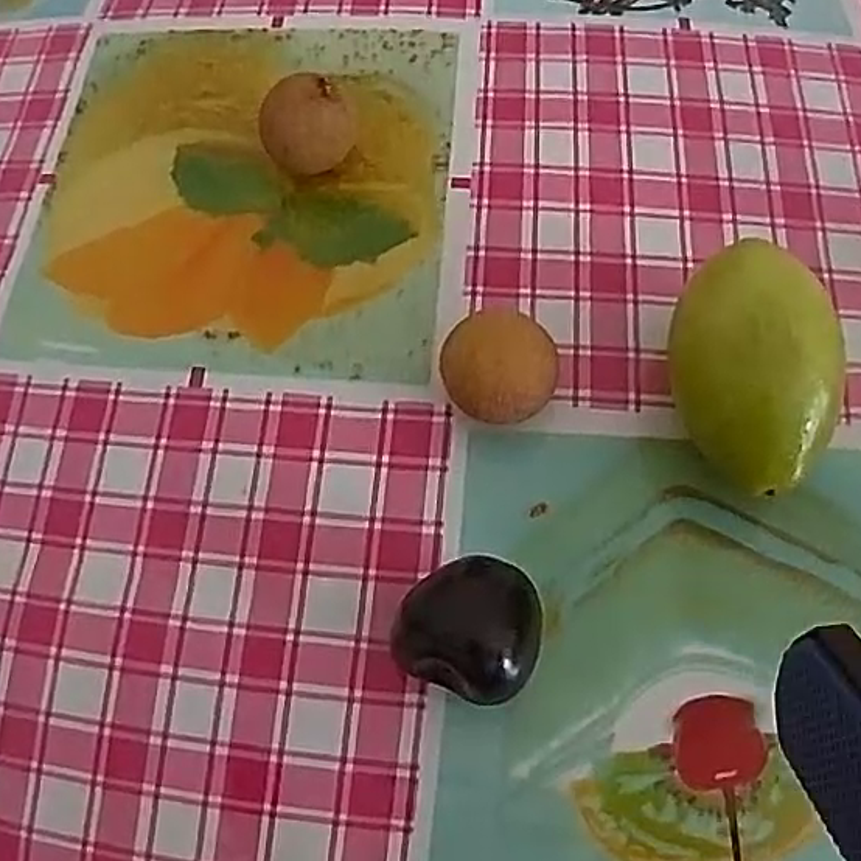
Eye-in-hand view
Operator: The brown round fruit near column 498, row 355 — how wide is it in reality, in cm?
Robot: 2.4 centimeters
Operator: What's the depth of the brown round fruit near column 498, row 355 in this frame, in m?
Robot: 0.196 meters
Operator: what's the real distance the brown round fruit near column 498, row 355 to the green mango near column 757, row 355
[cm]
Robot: 5.3 centimeters
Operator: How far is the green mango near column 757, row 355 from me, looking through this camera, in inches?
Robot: 6.9 inches
